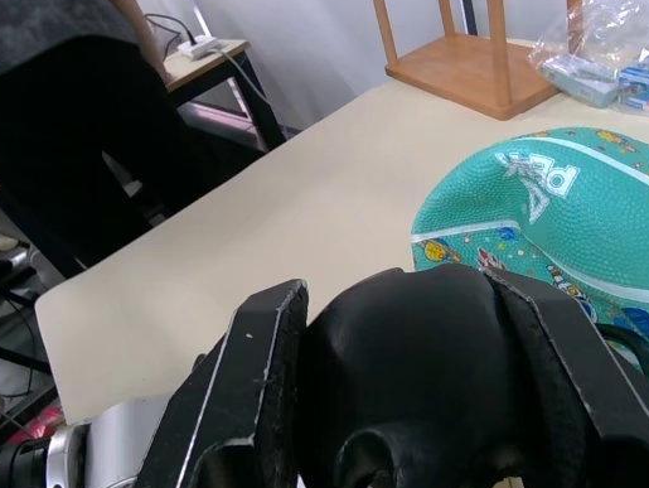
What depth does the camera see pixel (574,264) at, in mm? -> 246 millimetres
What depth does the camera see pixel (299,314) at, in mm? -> 87 millimetres
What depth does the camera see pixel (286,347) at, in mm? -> 74 millimetres
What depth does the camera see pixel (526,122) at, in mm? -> 579 millimetres
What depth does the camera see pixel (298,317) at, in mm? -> 86 millimetres
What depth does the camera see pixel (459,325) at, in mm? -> 73 millimetres
